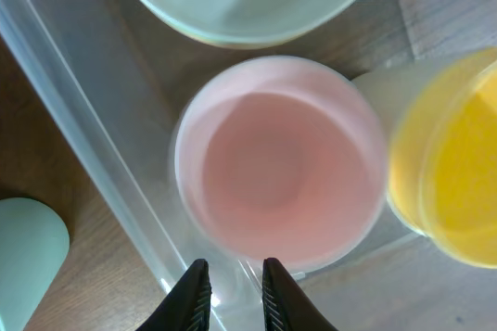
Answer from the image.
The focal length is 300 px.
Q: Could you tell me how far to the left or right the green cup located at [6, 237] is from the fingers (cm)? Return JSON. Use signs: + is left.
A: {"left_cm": 11.7}
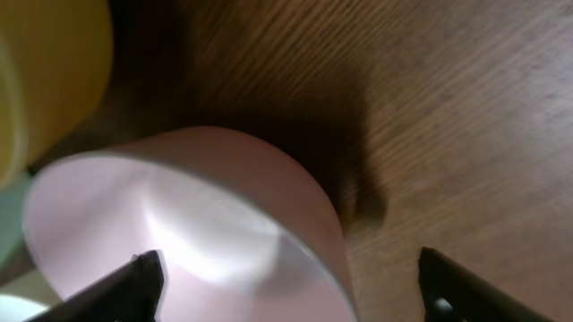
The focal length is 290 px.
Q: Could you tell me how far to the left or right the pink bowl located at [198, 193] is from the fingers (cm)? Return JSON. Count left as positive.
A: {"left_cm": 3.7}
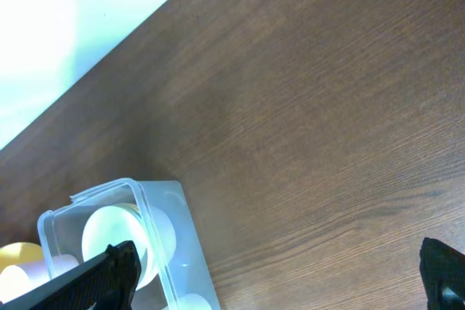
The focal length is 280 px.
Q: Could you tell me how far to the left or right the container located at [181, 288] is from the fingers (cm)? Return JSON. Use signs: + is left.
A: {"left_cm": 11.1}
